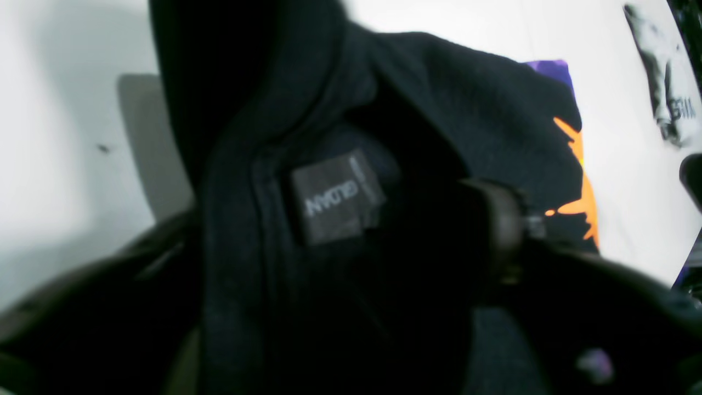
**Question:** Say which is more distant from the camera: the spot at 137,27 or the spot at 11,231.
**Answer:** the spot at 137,27

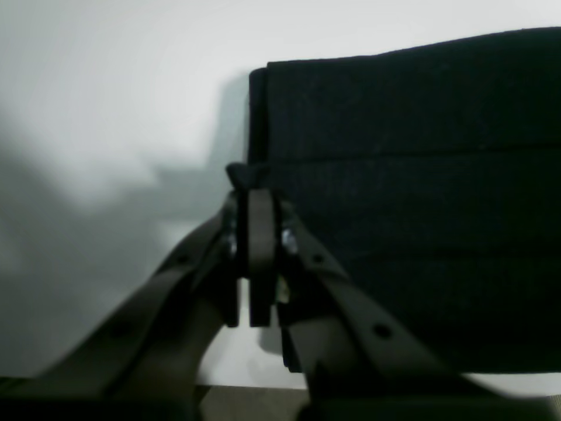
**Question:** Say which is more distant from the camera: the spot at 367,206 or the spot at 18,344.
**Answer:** the spot at 18,344

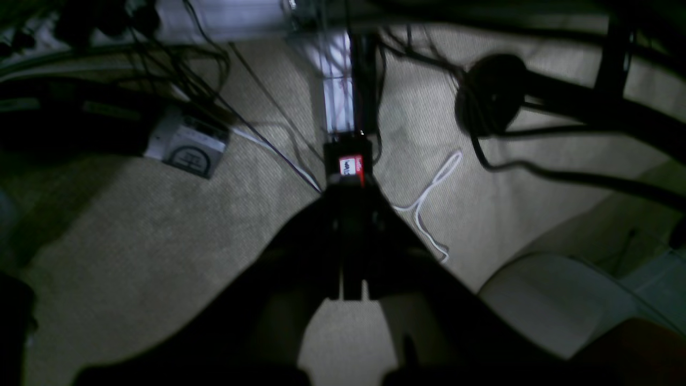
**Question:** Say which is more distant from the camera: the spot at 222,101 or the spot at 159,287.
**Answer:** the spot at 159,287

